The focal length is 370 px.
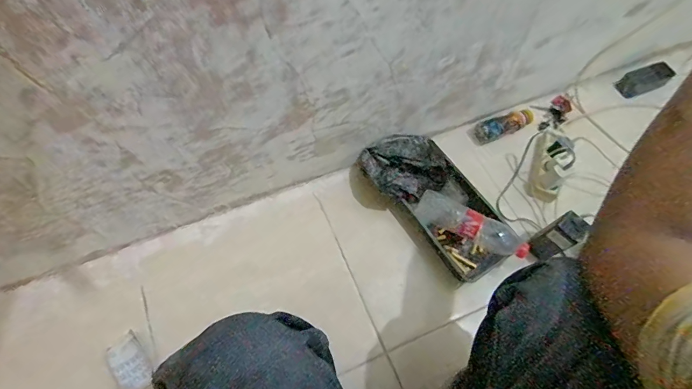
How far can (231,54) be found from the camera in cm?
49.2

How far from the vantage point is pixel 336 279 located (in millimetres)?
797

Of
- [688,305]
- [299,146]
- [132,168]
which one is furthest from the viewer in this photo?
[299,146]

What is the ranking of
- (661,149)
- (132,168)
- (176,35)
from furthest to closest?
(132,168), (176,35), (661,149)

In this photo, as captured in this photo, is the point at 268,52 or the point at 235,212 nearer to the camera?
the point at 268,52

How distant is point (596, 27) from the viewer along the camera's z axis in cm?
84.4

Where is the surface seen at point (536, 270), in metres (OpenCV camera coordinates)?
(0.214, 0.086, 0.419)

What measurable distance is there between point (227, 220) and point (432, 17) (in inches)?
23.12

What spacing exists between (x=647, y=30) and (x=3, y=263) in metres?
1.494

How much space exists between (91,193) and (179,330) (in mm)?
308

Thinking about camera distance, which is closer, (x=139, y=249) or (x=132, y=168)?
(x=132, y=168)

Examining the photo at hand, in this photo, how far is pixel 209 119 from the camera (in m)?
0.577

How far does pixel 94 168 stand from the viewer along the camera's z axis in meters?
0.566

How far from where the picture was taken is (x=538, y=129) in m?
0.976

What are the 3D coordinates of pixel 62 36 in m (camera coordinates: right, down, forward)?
(-0.296, -0.165, 0.389)

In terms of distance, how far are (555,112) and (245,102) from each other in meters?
0.859

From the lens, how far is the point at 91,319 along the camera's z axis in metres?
0.729

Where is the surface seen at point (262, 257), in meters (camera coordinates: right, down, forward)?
(-0.184, 0.140, 0.824)

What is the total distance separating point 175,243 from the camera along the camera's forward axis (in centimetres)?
79.8

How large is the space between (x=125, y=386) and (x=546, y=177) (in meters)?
0.995

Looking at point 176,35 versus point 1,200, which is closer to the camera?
point 176,35

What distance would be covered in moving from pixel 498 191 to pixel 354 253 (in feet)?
1.260

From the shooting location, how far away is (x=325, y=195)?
87.4cm
